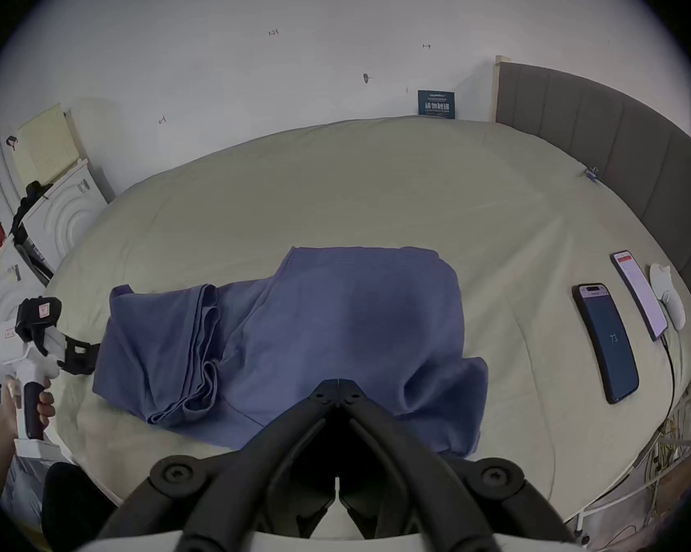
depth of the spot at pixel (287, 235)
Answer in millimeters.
Roughly 301 millimeters.
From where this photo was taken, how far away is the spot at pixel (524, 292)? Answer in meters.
Roughly 0.20 meters.
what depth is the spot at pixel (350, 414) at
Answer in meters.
Roughly 0.07 meters.
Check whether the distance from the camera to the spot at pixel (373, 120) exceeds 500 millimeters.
Yes.
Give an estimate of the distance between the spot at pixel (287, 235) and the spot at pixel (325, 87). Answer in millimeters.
Roughly 860 millimeters.
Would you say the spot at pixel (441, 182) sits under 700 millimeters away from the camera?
Yes.
